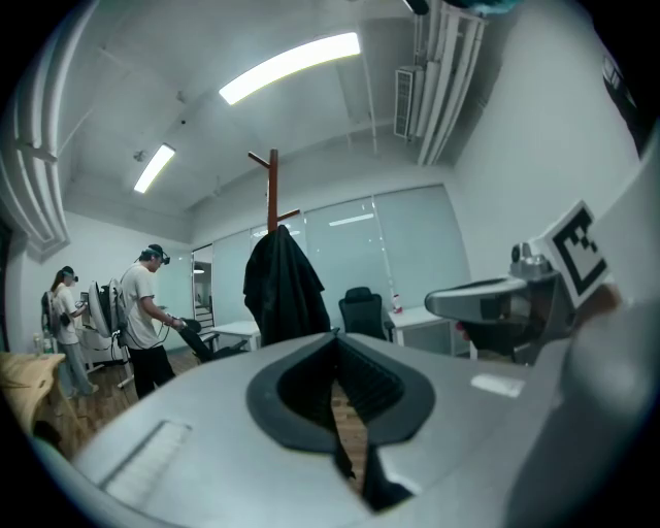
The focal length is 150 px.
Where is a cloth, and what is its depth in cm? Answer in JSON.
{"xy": [283, 289], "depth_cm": 32.3}
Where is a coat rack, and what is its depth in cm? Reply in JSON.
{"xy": [271, 165], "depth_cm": 51.8}
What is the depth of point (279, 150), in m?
2.276
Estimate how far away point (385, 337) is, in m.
1.708
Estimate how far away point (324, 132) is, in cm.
207.3
